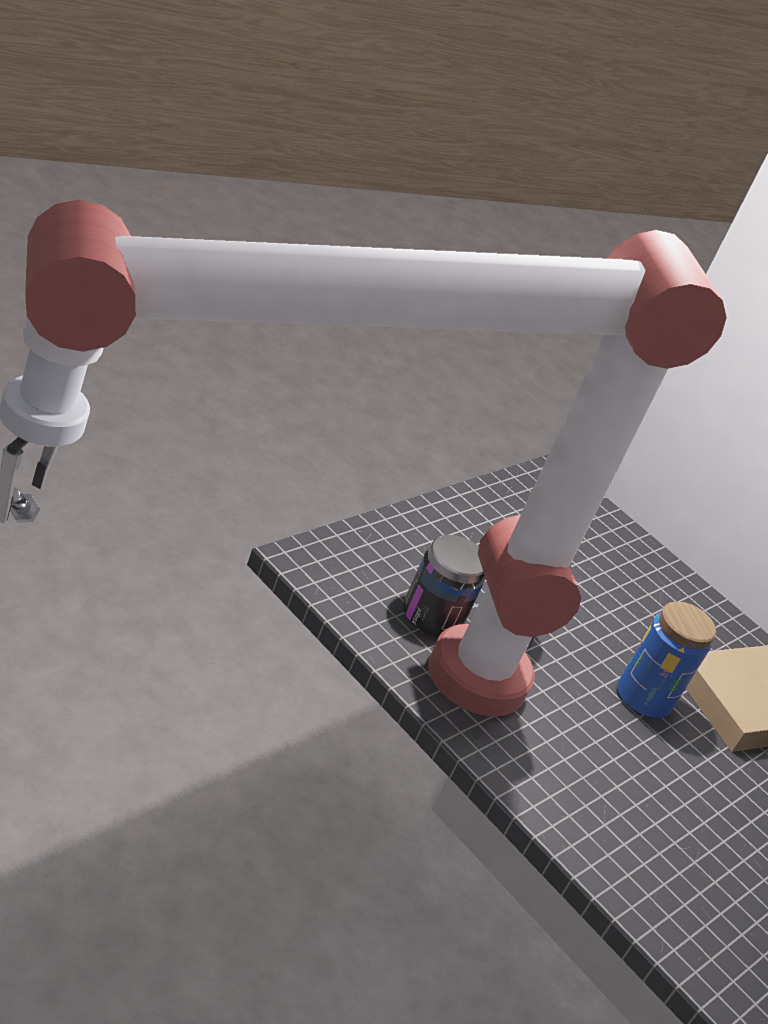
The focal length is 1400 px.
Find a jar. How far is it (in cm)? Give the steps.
Position in the image: (666, 659)
Endpoints: (635, 711), (697, 608)
Size in the image = √((697 - 635)² + (711 - 608)²) = 120 px
True size ≈ 14.1 cm
Distance from the camera = focal length · true size / size in the image = 1400 · 14.1 / 120 = 164.5 cm
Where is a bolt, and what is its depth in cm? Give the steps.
Position in the image: (24, 507)
Endpoints: (17, 520), (28, 494)
Size in the image = √((28 - 17)² + (520 - 494)²) = 28 px
True size ≈ 2.8 cm
Distance from the camera = focal length · true size / size in the image = 1400 · 2.8 / 28 = 140.0 cm
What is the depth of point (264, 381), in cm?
374.5
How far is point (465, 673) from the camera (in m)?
1.55
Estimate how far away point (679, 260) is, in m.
1.28
